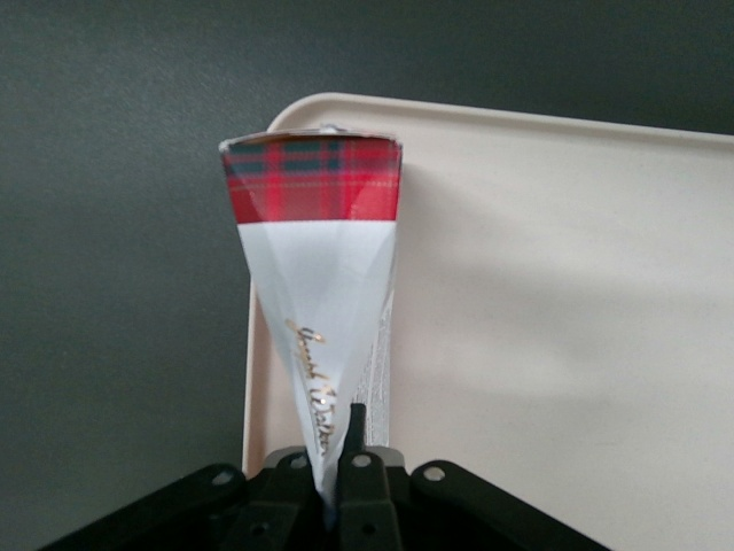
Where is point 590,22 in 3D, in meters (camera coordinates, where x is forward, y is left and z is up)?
(0.207, -0.103, 0.121)

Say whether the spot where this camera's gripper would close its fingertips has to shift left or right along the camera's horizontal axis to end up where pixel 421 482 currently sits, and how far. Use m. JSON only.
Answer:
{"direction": "right", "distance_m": 0.024}

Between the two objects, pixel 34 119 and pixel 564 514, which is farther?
pixel 564 514

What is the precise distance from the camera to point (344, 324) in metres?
0.124

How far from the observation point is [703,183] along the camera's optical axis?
217 mm

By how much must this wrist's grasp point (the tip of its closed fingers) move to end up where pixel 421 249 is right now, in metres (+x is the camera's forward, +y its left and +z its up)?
(0.058, -0.037, 0.068)

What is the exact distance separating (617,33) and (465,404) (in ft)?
0.639

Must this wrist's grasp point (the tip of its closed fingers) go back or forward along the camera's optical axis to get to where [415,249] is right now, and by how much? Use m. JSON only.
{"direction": "forward", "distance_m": 0.058}

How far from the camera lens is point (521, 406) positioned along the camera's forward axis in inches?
9.26

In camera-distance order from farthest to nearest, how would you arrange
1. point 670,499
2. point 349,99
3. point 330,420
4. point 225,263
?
1. point 670,499
2. point 225,263
3. point 349,99
4. point 330,420

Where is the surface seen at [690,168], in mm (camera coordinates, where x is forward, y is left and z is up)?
(216, -157, 55)

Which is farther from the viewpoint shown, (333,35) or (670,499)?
(670,499)

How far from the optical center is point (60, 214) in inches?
8.62

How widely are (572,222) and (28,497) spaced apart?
1.068 feet

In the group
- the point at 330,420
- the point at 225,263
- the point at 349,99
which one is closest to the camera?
the point at 330,420

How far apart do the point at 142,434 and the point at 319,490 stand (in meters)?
0.173

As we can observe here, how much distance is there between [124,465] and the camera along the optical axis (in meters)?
0.242

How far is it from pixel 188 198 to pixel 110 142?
45 mm

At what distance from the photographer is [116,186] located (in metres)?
0.217

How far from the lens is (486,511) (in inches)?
3.72

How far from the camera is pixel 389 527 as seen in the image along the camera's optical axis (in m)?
0.085

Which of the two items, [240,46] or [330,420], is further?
[240,46]

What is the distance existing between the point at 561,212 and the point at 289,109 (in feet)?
0.456

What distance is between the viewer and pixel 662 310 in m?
0.227

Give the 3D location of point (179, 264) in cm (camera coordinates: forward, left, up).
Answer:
(22.4, 9.6, 0.9)

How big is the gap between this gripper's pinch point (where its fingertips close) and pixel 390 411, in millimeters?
77

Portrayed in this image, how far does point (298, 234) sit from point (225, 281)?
0.384 ft
